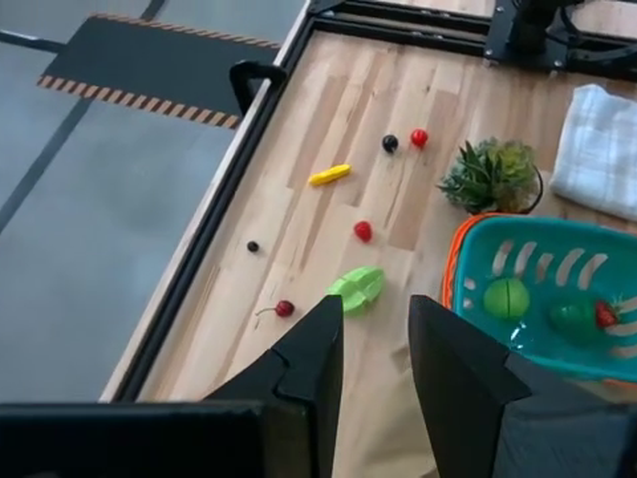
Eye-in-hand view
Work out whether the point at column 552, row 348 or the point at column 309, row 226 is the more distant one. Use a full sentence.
Between the point at column 552, row 348 and the point at column 309, row 226, the object deeper in the scene is the point at column 309, row 226.
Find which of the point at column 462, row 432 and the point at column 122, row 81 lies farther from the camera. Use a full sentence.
As for the point at column 462, row 432 and the point at column 122, row 81, the farther away is the point at column 122, row 81.
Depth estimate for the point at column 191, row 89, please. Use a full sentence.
Judging by eye, the point at column 191, row 89 is 78.7 inches from the camera.
